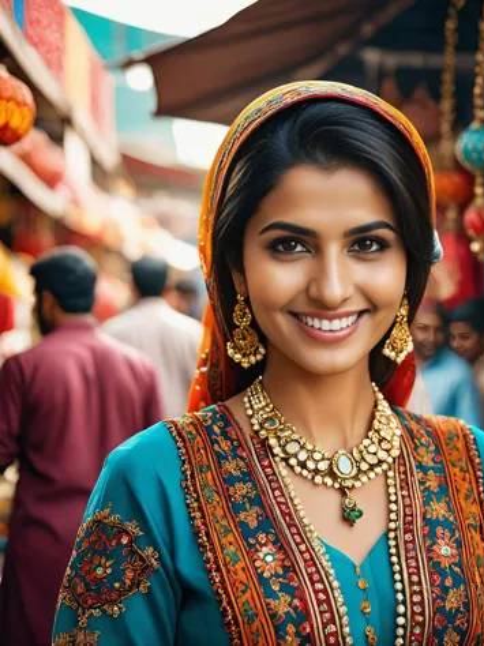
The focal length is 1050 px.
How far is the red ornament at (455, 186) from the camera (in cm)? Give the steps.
Edge pixels: (446, 169), (446, 207)
Actual span ≈ 14.1 cm
Apparent span = 207 − 169 = 38 px
Distance from the camera = focal length × actual span ÷ apparent span = 1050 × 14.1 ÷ 38 = 389.6 cm
